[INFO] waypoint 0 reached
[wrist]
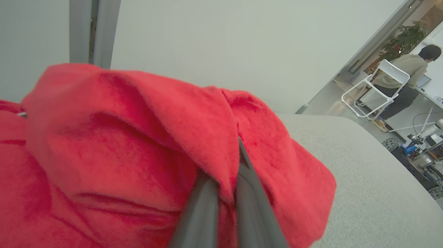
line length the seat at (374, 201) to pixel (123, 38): 24.2 inches
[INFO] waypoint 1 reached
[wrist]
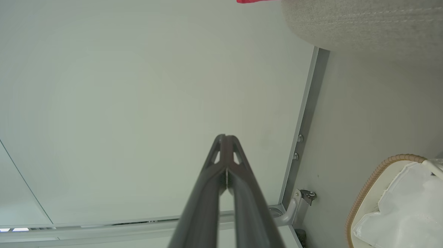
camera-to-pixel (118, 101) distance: 26.0 inches
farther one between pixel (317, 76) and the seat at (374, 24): Pixel (317, 76)
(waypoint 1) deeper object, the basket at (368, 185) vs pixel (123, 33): Pixel (123, 33)
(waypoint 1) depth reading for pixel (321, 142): 30.0 inches
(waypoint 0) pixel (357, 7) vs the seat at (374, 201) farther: Pixel (357, 7)
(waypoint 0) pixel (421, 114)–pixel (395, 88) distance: 20.8 inches
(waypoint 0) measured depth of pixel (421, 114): 85.2 inches
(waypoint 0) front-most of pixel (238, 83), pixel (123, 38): Pixel (123, 38)
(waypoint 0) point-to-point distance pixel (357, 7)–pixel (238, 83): 19.0 inches
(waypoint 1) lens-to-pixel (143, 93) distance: 26.2 inches
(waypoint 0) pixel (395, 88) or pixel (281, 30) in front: Pixel (281, 30)
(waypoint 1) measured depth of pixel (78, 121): 26.3 inches
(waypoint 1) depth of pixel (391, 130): 18.7 inches
